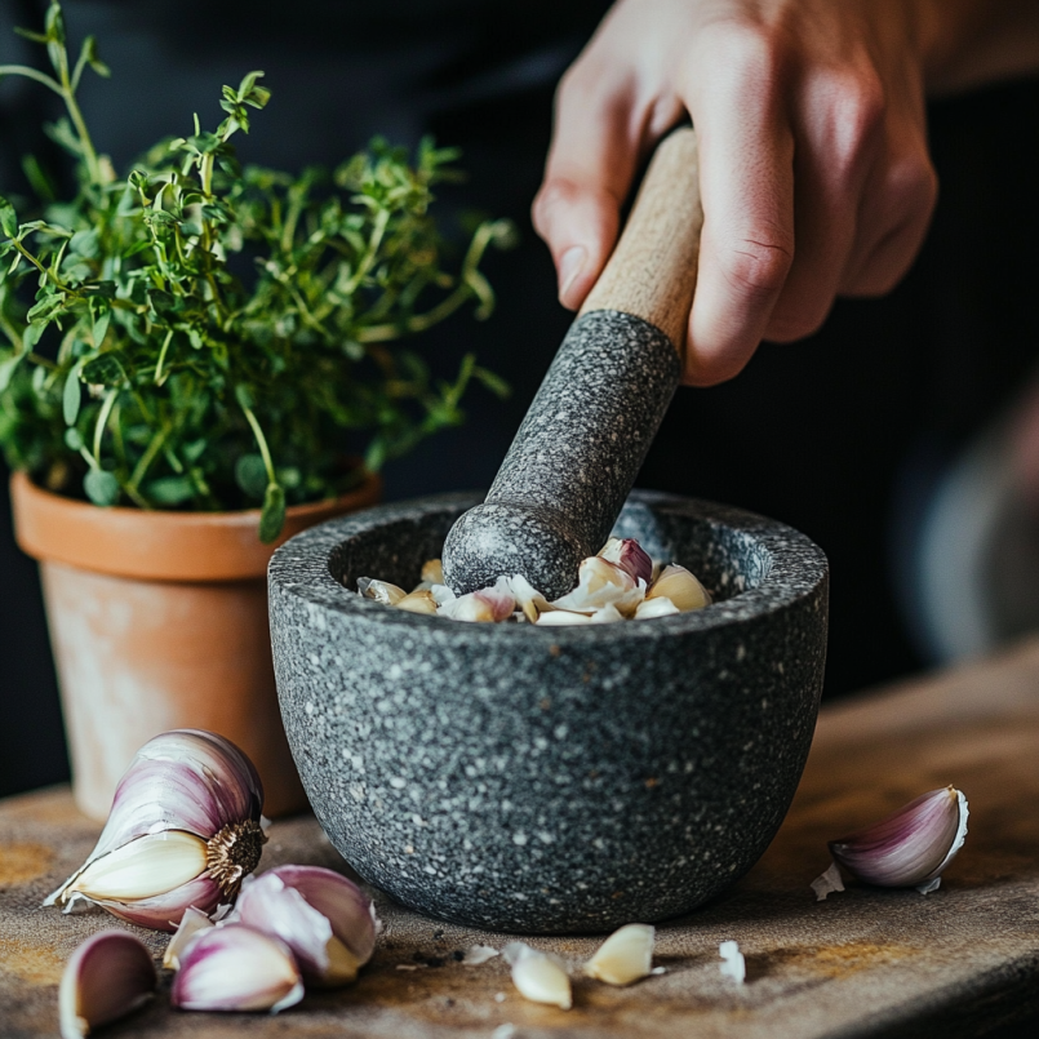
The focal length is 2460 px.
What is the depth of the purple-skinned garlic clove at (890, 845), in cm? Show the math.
Opposite edges: (835, 864), (965, 798)
True size: about 3.4 cm
Size in the image = sqrt((965 - 835)^2 + (864 - 798)^2) = 146 px
Distance = focal length * true size / size in the image = 2460 * 3.4 / 146 = 57.3 cm
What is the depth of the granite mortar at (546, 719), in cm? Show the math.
Opposite edges: (276, 687), (823, 687)
True size: about 11.8 cm
Size in the image = 823 - 276 = 547 px
Distance = focal length * true size / size in the image = 2460 * 11.8 / 547 = 53.1 cm
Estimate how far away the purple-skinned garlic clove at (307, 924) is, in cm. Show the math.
Opposite edges: (247, 878), (355, 978)
True size: about 3.2 cm
Size in the image = sqrt((355 - 247)^2 + (978 - 878)^2) = 147 px
Distance = focal length * true size / size in the image = 2460 * 3.2 / 147 = 53.6 cm
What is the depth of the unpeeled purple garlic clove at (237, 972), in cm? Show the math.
Opposite edges: (171, 989), (303, 988)
True size: about 2.8 cm
Size in the image = sqrt((303 - 171)^2 + (989 - 988)^2) = 132 px
Distance = focal length * true size / size in the image = 2460 * 2.8 / 132 = 52.2 cm
